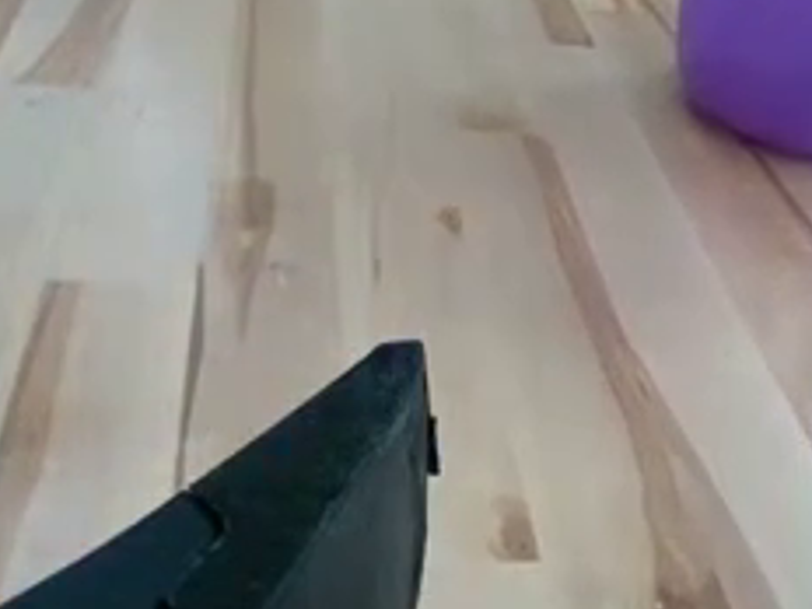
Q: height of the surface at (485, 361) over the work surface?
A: 0 millimetres.
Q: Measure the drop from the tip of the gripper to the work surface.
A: 147 millimetres.
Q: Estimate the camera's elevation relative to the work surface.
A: 218 millimetres.
